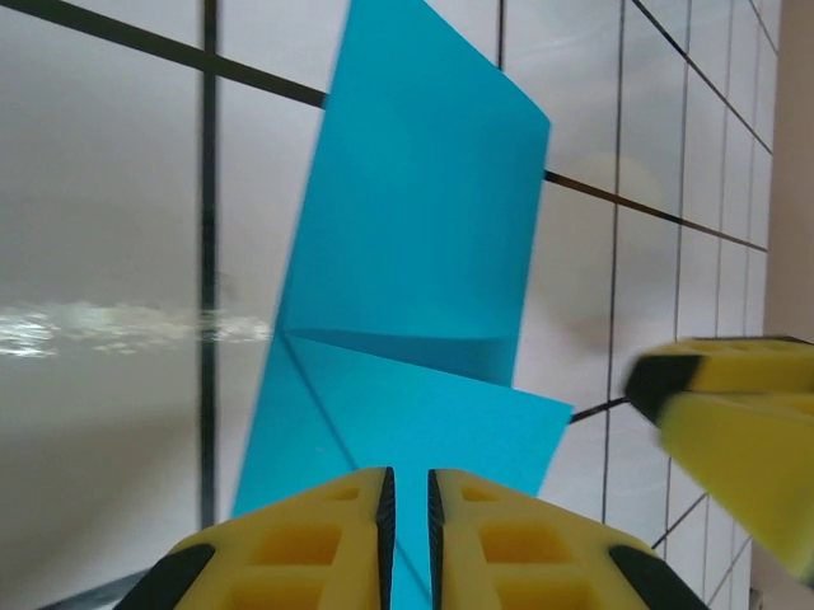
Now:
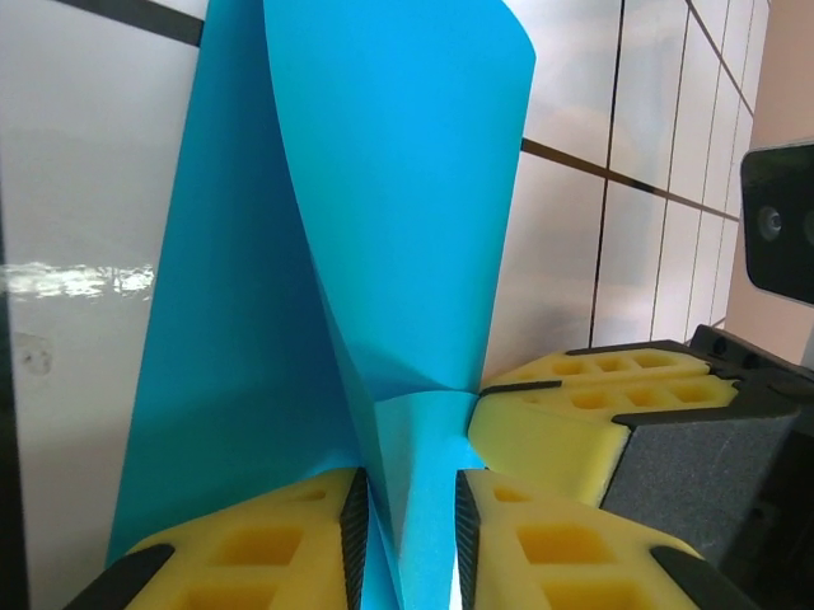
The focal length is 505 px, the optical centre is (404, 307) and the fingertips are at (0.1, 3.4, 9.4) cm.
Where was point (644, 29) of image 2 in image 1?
[644, 86]
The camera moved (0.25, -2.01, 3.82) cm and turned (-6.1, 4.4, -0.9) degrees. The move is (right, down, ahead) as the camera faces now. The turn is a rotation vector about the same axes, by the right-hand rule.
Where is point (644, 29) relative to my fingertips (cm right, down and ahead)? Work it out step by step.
Same point in image 1: (644, 86)
Lens distortion: small
Corrected for the turn = (644, 86) rotated by (6.1, -4.4, 0.9) degrees = (613, 31)
Disparity in x = 613 - 644 = -31 px
Pixels from centre = 613 - 404 = 209 px
Depth = (focal length · move right - pixels from centre · move ahead) / disparity = (505 · 0.25 - 209 · 3.82) / (-31) = (126.25 - 798.38) / (-31) = -672.13 / (-31) = 21.7 cm
Right of the camera ≈ 10.4 cm
Down from the camera ≈ -12.1 cm
From the fingertips = (right, down, depth) - fingertips = (10.4, -12.1, 21.7) - (0.1, 3.4, 9.4) = (10.3, -15.5, 12.3) cm
Is that point where the fingertips would close? no
